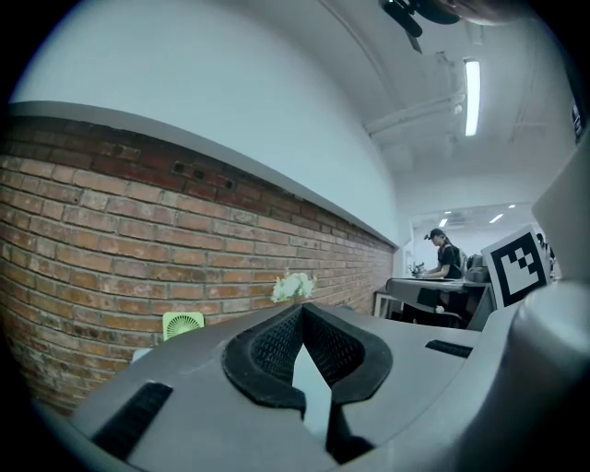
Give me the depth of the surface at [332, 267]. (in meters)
0.931 meters
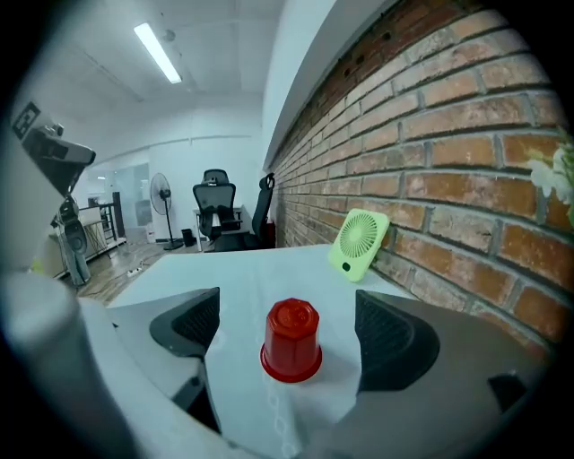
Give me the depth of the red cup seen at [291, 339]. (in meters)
0.091 meters
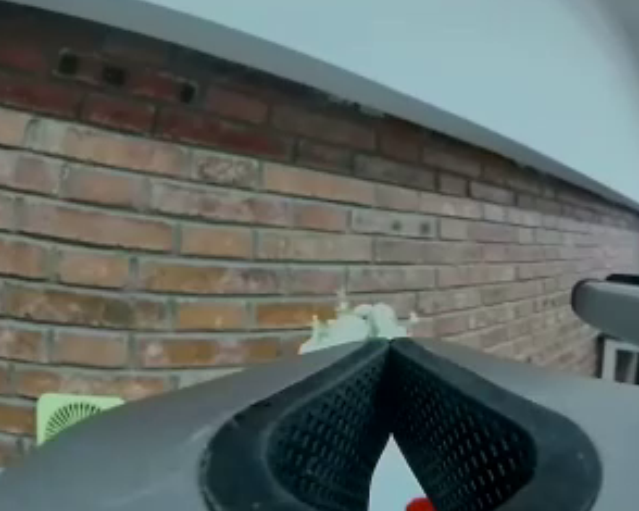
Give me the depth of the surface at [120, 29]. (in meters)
0.426 meters
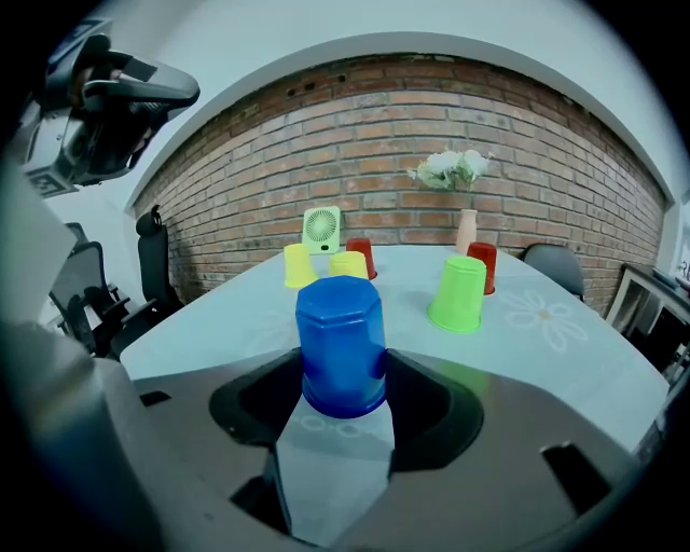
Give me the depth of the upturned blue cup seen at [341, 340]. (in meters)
0.073 meters
